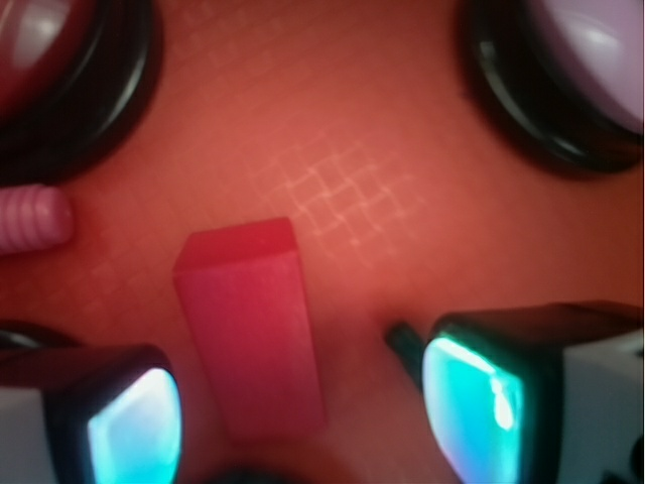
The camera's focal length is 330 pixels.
Estimate how far from the lens point <418, 182> is. 3.9 inches
Estimate how far from the lens point <591, 264> is. 4.1 inches
Estimate how far from the lens point <393, 451> is. 3.9 inches
Estimate how far from the lens point <228, 265> is. 2.9 inches
Estimate how far from the lens point <297, 321> is. 3.1 inches
Estimate how far from the lens point <531, 82> is. 3.4 inches
Less than 2 inches between the lens and point <399, 73>? no
What is the distance between point <531, 82> and point <591, 264>, measured point to point? 2.5 inches
